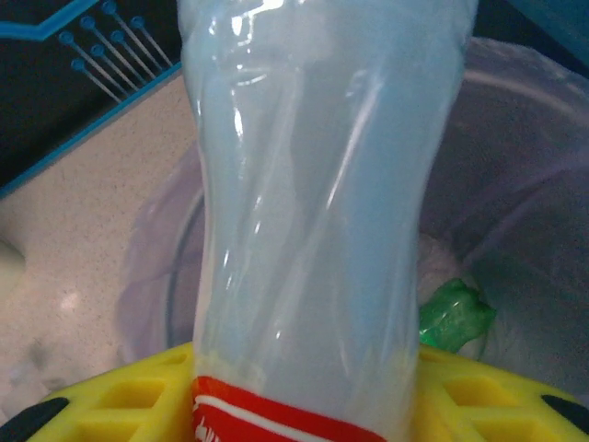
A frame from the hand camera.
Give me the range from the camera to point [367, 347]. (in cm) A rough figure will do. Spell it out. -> six centimetres
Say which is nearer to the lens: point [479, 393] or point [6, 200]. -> point [479, 393]
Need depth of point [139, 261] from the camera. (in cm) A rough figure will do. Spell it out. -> seventeen centimetres
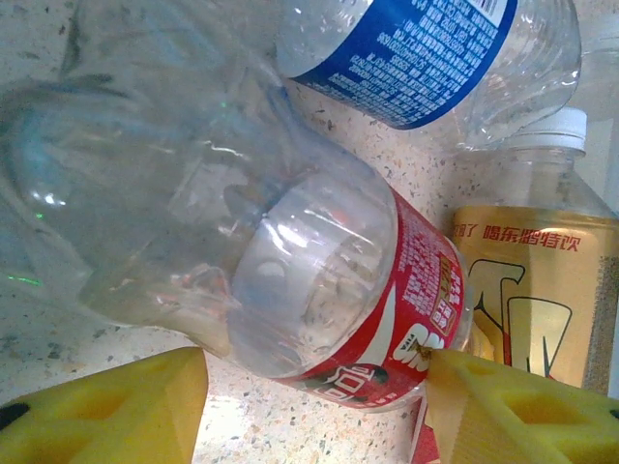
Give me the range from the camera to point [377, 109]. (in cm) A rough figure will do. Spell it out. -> eleven centimetres
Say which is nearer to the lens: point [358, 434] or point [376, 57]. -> point [376, 57]
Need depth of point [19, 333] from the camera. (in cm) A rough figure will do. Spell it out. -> nine centimetres
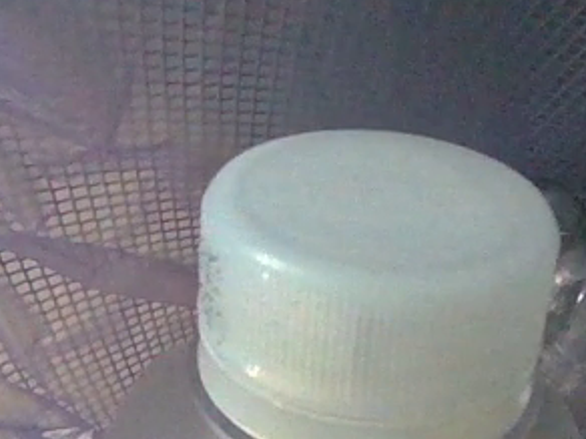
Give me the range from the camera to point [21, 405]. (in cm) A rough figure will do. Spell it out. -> seventeen centimetres
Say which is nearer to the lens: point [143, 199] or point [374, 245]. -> point [374, 245]
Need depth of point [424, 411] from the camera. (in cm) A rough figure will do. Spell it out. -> six centimetres
